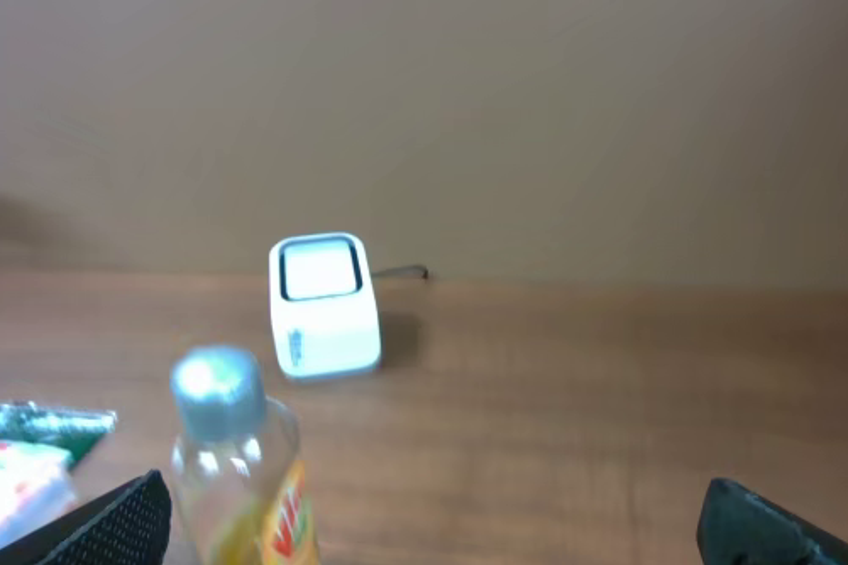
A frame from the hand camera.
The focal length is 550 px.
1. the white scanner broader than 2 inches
yep
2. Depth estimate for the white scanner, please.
18.2 inches
